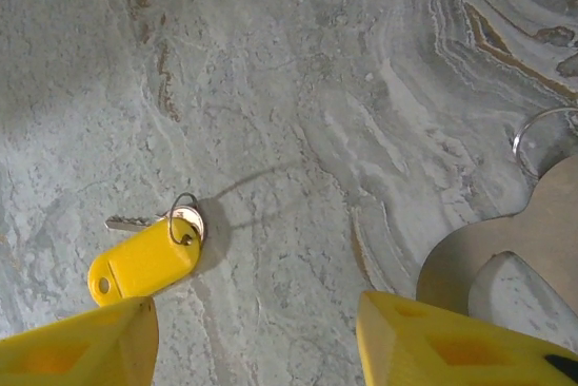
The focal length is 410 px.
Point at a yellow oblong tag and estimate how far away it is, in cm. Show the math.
Pixel: (144, 262)
Opposite edges: (130, 238), (158, 290)
Size in pixels = sqrt((158 - 130)^2 + (290 - 238)^2) = 59 px
Physical size: about 2.2 cm
Depth = focal length * physical size / size in pixels = 410 * 2.2 / 59 = 15.3 cm
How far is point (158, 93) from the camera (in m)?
0.166
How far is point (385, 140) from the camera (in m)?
0.136
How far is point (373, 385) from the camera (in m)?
0.084
